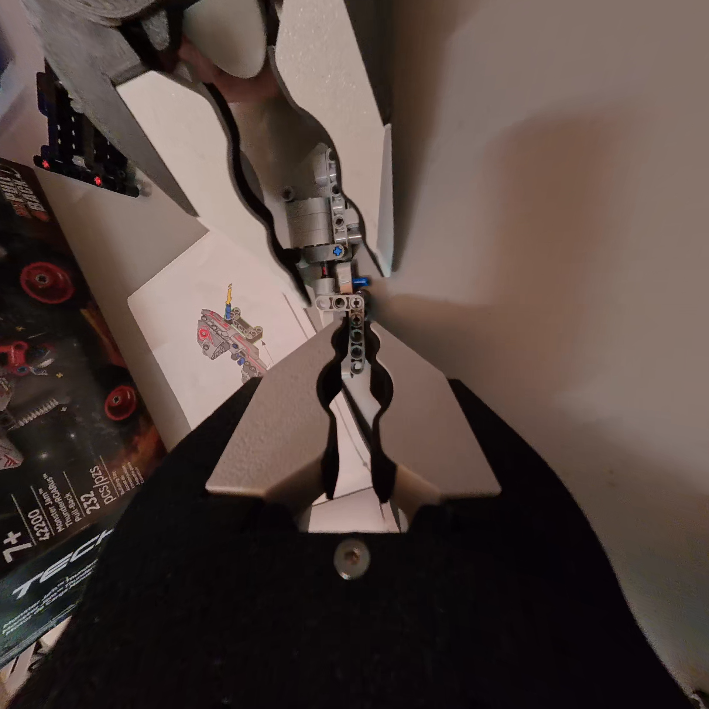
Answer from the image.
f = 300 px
Of the two, the sub-assembly at [326, 226] and the dark set box at [57, 403], the farther is the dark set box.
The camera is separated from the blue pin at [358, 281] by 16.5 cm.
Along the camera's viewing axis, the spot at pixel [261, 384] is 9.4 cm out.
For the spot at pixel [339, 311] versus the spot at pixel [382, 98], closer to the camera is the spot at pixel [382, 98].
